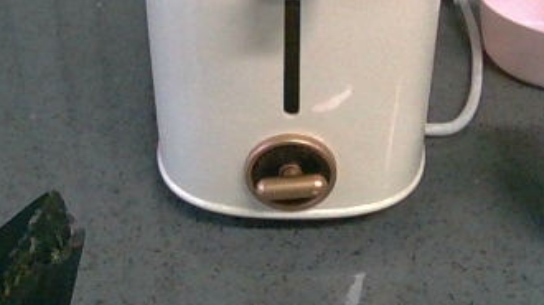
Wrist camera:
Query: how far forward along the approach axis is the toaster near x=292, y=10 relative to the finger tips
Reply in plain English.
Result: 13.5 centimetres ahead.
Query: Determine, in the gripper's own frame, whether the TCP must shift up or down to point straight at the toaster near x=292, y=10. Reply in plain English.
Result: Go down.
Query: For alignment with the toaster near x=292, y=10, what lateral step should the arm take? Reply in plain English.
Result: From here, 0.2 centimetres to the left.
